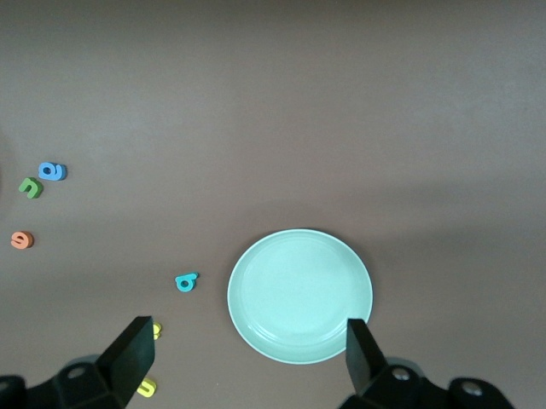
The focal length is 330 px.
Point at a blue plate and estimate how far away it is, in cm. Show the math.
Location: (300, 281)
Opposite edges: (256, 349), (341, 242)
Size in the image = √((341 − 256)² + (349 − 242)²) = 137 px
True size ≈ 19.5 cm
Depth = focal length × true size ÷ size in the image = 330 × 19.5 ÷ 137 = 47.0 cm
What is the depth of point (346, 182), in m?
0.447
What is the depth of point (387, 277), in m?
0.467
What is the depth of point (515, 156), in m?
0.432
